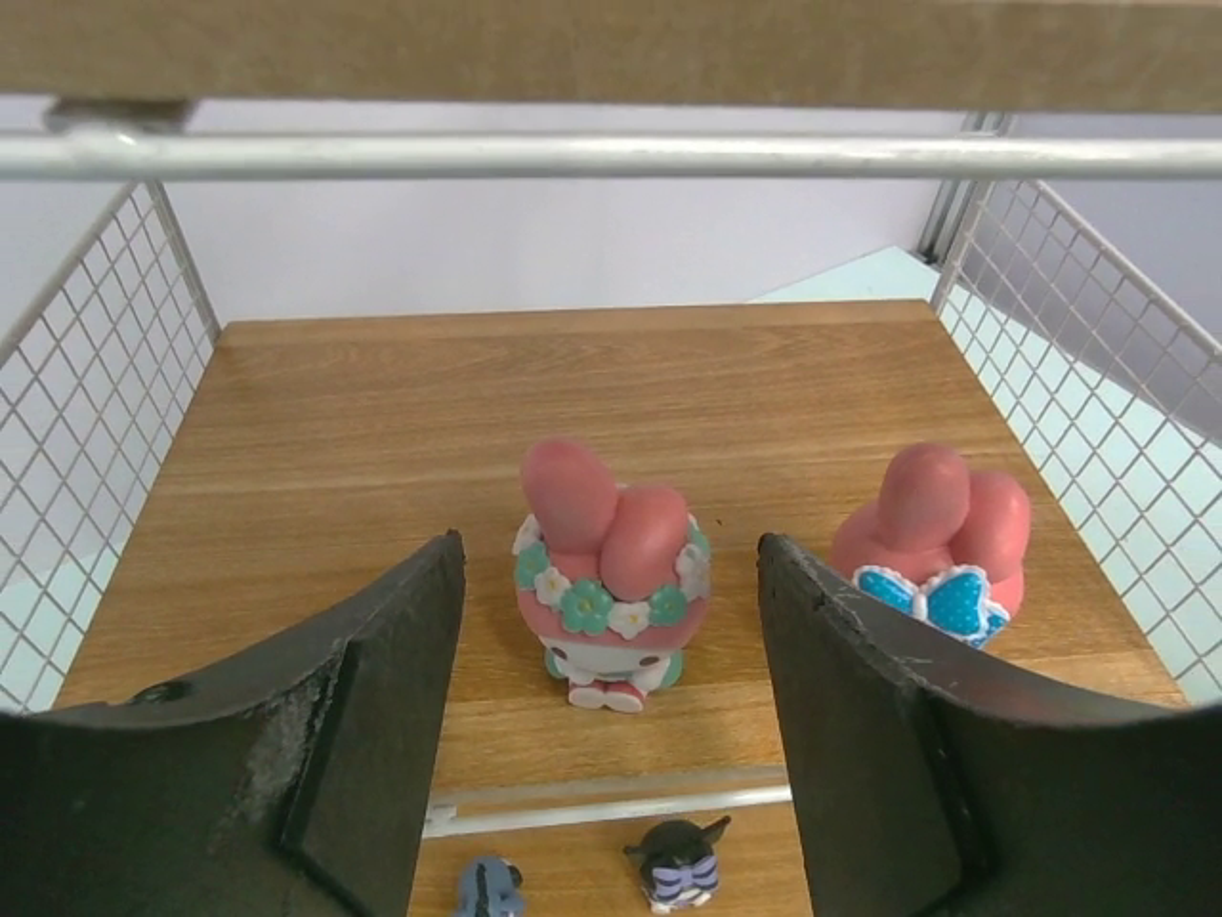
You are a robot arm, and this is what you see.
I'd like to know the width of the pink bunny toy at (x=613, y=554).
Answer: Approximately 1.7 inches
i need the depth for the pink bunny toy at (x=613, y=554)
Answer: Approximately 5.8 inches
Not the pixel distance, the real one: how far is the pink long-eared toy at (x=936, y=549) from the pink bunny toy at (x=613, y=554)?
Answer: Approximately 2.7 inches
